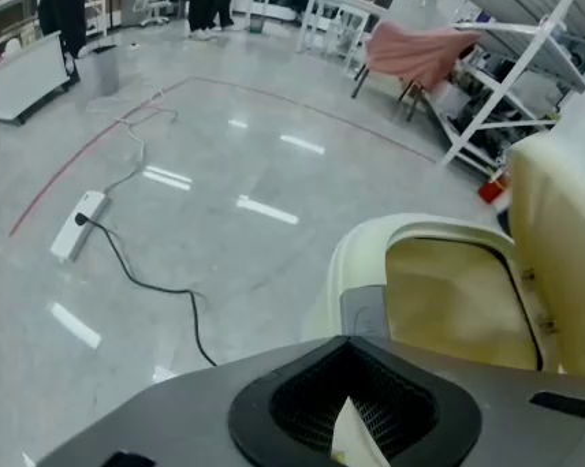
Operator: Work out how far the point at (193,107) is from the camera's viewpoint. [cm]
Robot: 91.0cm from the camera.
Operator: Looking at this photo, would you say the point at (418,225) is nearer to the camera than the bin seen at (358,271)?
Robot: No
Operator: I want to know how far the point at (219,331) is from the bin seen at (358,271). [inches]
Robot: Estimated: 16.3in.
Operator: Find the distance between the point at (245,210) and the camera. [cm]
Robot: The camera is 62.5cm from the point at (245,210).
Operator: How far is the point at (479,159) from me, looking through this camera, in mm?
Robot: About 996mm from the camera.
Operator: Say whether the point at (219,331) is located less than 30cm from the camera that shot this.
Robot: No
